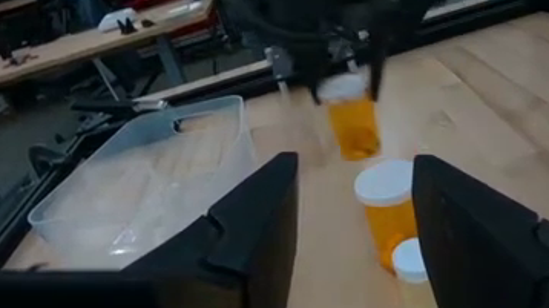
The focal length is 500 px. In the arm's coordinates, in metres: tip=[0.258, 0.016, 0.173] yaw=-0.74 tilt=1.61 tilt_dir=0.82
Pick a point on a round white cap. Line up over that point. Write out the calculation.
Round white cap: at (405, 258)
Going straight down, the gripper lands: below the picture
Offset right in the picture ~ 0.001 m
Offset up in the picture ~ 0.132 m
Picture right, in the arm's axes = (cos(yaw), sin(yaw)) = (cos(-0.74), sin(-0.74)) = (0.738, -0.674)
Picture up, in the arm's axes = (-sin(yaw), cos(yaw)) = (0.674, 0.738)
Move = offset right * picture right + offset up * picture up = 0.001 * (0.738, -0.674) + 0.132 * (0.674, 0.738) = (0.090, 0.097) m
Target = tip + move = (0.258, 0.016) + (0.090, 0.097) = (0.348, 0.113) m
Distance to move = sqrt(0.090**2 + 0.097**2) = 0.132 m
Lined up already (within 0.02 m)? 0.132 >= 0.02, so no
